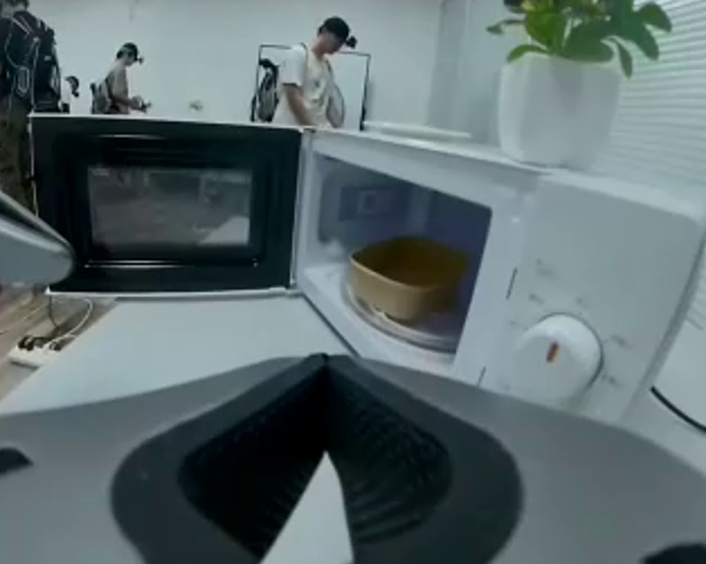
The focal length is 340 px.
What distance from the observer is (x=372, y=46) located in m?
3.042

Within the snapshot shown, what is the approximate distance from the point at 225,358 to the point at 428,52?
3.846m

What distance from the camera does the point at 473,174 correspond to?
218mm

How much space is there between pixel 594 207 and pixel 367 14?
12.998ft

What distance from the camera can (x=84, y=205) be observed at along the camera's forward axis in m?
0.352

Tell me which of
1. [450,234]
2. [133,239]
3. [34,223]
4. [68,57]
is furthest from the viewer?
[68,57]

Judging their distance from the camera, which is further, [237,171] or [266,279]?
[266,279]

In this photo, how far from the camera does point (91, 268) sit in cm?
38.9

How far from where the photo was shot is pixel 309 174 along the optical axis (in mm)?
431

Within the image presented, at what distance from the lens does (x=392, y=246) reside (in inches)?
19.47

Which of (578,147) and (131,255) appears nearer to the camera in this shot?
(578,147)

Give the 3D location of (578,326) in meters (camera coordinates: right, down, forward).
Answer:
(0.106, 0.026, 0.150)

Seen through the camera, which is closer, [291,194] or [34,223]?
[34,223]

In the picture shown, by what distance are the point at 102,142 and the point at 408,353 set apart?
1.397 feet

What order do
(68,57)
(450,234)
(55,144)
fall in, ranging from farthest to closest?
(68,57), (450,234), (55,144)

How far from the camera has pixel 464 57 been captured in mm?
2123

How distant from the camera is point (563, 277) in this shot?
6.16 inches

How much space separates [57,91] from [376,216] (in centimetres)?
231.6

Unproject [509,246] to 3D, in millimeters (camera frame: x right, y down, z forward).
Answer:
(102, -20, 212)

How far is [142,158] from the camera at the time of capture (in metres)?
0.353

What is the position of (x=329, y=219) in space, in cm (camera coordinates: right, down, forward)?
(-3.5, -9.3, 49.9)

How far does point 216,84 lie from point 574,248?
3.957 m

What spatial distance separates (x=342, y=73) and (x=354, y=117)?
504mm
